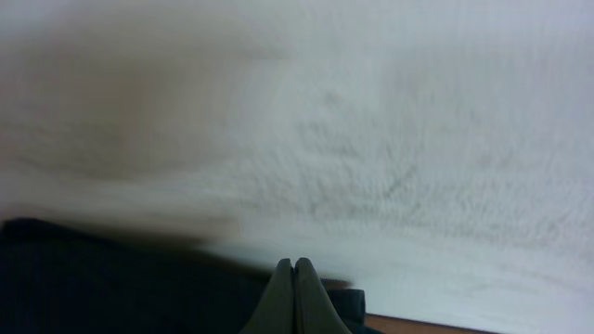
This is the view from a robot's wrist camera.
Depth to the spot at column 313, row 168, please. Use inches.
Somewhere near 4 in.
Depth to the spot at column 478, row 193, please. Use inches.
Somewhere near 4 in.
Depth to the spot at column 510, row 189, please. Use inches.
Somewhere near 4 in.
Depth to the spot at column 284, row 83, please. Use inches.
Somewhere near 3 in.
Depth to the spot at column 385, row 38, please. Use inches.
Somewhere near 3 in.
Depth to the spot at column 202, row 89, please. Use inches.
Somewhere near 4 in.
